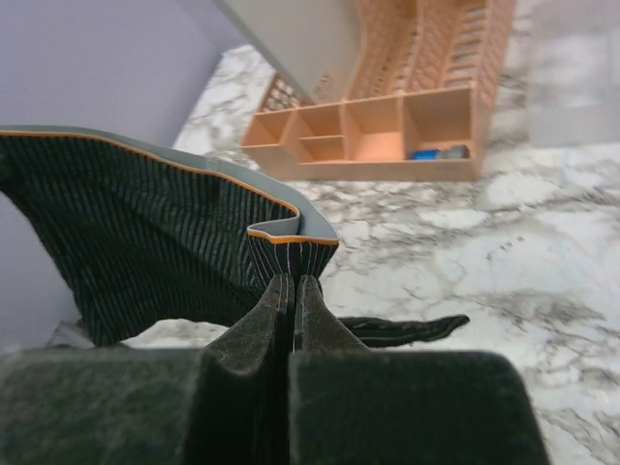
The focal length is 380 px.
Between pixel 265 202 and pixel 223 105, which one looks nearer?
pixel 265 202

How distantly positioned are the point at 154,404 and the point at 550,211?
0.443 meters

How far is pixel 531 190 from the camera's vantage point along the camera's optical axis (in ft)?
1.339

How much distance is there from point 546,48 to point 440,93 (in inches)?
7.11

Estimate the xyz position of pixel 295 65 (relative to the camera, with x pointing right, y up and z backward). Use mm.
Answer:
(-23, 227, -505)

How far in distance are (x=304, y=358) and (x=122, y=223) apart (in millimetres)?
239

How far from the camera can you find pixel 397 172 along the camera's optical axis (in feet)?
1.591

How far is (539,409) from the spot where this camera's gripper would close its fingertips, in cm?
29.3

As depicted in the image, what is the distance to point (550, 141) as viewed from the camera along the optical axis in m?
0.422

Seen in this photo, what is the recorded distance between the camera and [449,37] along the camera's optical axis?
0.563 m

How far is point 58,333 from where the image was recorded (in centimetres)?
74.9

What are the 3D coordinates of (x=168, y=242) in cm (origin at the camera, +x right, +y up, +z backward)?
(-8.9, -0.5, -23.2)

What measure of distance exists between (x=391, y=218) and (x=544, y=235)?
17.0cm

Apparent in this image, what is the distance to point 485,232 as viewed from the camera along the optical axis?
413 millimetres

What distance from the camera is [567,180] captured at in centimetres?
39.4

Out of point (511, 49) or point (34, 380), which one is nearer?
point (34, 380)

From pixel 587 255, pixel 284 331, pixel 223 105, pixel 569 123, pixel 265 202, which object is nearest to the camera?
pixel 284 331

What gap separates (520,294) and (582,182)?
0.135 meters

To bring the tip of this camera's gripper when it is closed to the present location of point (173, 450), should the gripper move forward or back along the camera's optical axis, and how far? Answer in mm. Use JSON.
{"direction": "back", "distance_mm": 117}

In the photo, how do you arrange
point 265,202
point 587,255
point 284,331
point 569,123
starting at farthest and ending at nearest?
point 569,123
point 587,255
point 265,202
point 284,331

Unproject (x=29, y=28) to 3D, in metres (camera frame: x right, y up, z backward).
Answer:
(-0.506, 0.369, -0.671)

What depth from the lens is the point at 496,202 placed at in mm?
422

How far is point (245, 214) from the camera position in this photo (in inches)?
7.94

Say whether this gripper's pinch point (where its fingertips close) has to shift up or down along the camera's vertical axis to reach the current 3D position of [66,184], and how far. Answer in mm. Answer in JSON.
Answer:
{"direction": "up", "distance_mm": 52}

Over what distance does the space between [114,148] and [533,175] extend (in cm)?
40.8

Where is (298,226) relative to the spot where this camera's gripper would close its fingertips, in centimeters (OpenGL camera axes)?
(-0.1, 2.4, -2.7)

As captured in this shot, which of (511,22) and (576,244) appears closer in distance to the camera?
(576,244)
